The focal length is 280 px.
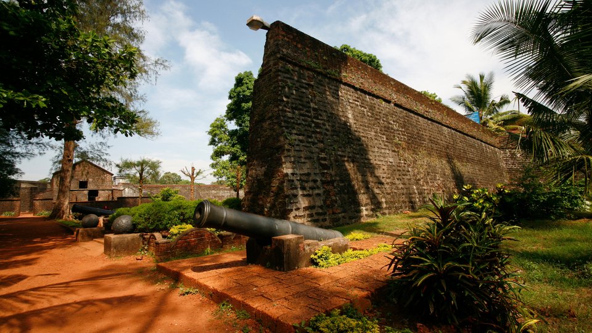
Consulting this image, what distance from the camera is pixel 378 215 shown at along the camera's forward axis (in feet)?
27.8

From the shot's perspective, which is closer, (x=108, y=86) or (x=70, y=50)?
(x=70, y=50)

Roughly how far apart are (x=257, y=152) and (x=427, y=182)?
7.67 metres

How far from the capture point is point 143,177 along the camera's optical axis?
2195 cm

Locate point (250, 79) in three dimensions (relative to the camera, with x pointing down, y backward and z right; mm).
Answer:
(-6982, -22516, -3702)

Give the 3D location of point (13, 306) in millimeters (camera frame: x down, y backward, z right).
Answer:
(1605, -3211, -3249)

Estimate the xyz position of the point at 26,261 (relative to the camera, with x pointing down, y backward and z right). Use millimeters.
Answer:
(1898, -5602, -5396)

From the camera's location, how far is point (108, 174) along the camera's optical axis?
1013 inches

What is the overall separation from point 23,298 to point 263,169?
4.60 m

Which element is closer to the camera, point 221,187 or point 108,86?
point 108,86

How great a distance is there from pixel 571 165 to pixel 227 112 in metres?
21.5

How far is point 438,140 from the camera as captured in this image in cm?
1354

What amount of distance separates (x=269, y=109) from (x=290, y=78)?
1.07m

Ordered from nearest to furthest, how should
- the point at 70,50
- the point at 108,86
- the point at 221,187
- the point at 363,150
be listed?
1. the point at 70,50
2. the point at 108,86
3. the point at 363,150
4. the point at 221,187

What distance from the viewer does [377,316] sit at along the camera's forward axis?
8.03 ft

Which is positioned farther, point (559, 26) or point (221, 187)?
point (221, 187)

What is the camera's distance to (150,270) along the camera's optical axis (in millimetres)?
4641

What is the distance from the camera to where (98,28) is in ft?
40.3

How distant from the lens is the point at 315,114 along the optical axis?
768 cm

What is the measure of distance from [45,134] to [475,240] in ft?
27.4

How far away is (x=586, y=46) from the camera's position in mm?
4480

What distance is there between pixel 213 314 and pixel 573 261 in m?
4.68

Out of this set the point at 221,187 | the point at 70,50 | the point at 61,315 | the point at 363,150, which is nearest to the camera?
the point at 61,315
